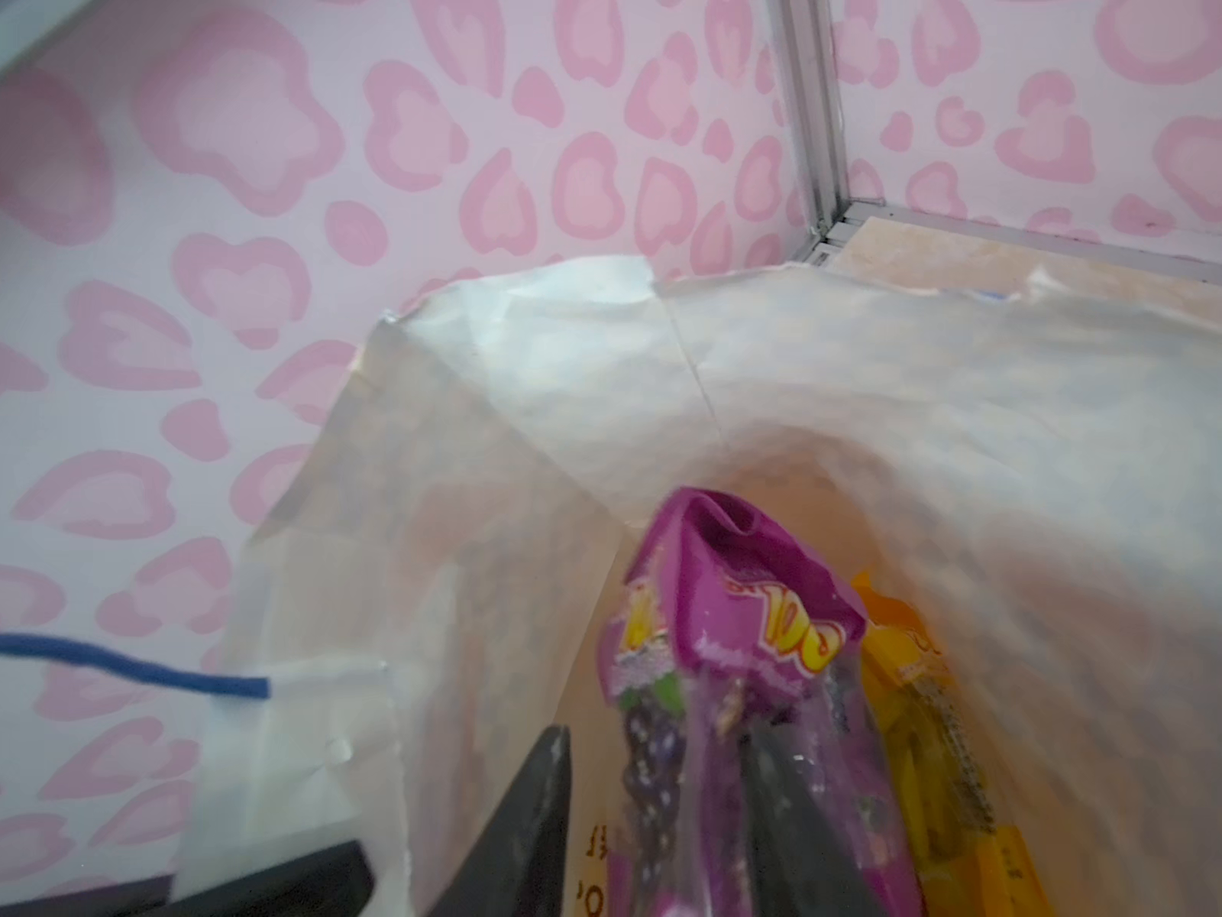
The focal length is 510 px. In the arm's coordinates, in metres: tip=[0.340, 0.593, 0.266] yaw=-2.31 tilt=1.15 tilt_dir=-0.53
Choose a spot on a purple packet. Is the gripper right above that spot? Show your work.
Purple packet: at (724, 638)
Where the gripper would land: (685, 768)
Gap right in the image ≈ 0.012 m
Gap up in the image ≈ 0.023 m
Image right, in the arm's axes = (cos(yaw), sin(yaw)) = (cos(-2.31), sin(-2.31)) = (-0.674, -0.739)
Image up, in the arm's axes = (-sin(yaw), cos(yaw)) = (0.739, -0.674)
Move = gap right × image right + gap up × image up = 0.012 × (-0.674, -0.739) + 0.023 × (0.739, -0.674) = (0.009, -0.024) m
New position = tip + move = (0.340, 0.593) + (0.009, -0.024) = (0.349, 0.569) m
Distance to move = √(0.009² + (-0.024)²) = 0.026 m
Lined up (within 0.02 m)? 0.026 ≥ 0.02, so no
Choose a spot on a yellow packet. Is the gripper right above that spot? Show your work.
Yellow packet: at (973, 864)
Where the gripper would land: (685, 768)
Gap right in the image ≈ 0.054 m
Gap up in the image ≈ -0.016 m
Image right, in the arm's axes = (cos(yaw), sin(yaw)) = (cos(-2.31), sin(-2.31)) = (-0.674, -0.739)
Image up, in the arm's axes = (-sin(yaw), cos(yaw)) = (0.739, -0.674)
Move = gap right × image right + gap up × image up = 0.054 × (-0.674, -0.739) + (-0.016) × (0.739, -0.674) = (-0.048, -0.029) m
New position = tip + move = (0.340, 0.593) + (-0.048, -0.029) = (0.292, 0.564) m
Distance to move = √((-0.048)² + (-0.029)²) = 0.056 m
Lined up (within 0.02 m)? 0.056 ≥ 0.02, so no
